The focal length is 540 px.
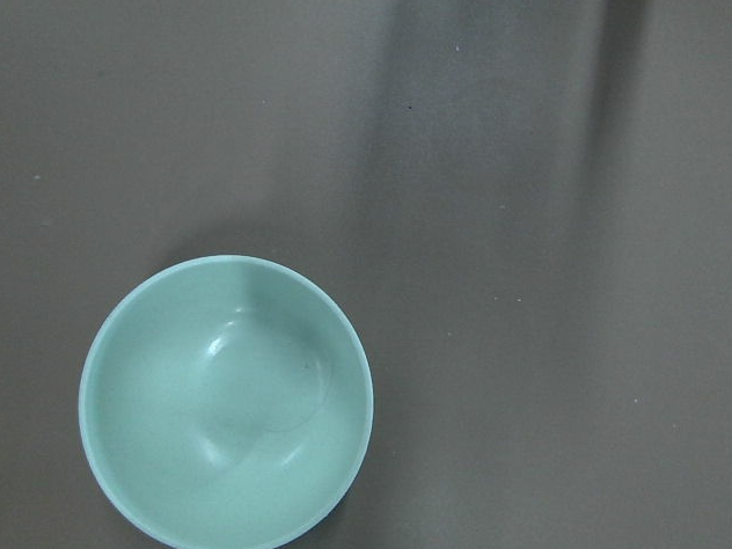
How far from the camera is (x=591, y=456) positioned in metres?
0.291

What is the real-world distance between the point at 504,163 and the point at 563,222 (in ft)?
0.154

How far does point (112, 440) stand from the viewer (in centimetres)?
25.4

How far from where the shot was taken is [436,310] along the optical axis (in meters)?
0.299

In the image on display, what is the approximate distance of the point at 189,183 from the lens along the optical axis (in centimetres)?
30.6

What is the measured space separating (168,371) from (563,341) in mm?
214

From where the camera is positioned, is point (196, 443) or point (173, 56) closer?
point (196, 443)

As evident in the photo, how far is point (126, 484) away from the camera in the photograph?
0.817 ft

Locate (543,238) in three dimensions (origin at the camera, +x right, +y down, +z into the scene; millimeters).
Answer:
(100, -21, 301)

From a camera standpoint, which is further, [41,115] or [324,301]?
[41,115]

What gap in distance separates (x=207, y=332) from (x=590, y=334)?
209 millimetres

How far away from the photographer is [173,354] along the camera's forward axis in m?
0.281

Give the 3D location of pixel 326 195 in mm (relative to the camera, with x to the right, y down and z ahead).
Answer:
(-23, -45, 305)

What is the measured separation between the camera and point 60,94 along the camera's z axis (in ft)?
1.021

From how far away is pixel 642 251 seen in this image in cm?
29.9

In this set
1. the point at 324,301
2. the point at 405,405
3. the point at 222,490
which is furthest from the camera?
the point at 405,405

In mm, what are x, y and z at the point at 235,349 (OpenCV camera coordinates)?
(-71, 41, 291)

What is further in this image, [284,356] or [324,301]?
[284,356]

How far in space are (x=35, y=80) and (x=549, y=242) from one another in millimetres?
312

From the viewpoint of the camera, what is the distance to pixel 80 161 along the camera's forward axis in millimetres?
308

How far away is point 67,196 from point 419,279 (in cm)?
20.6

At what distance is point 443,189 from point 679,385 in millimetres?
169

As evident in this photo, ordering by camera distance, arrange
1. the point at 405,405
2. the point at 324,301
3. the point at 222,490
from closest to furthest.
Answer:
1. the point at 324,301
2. the point at 222,490
3. the point at 405,405
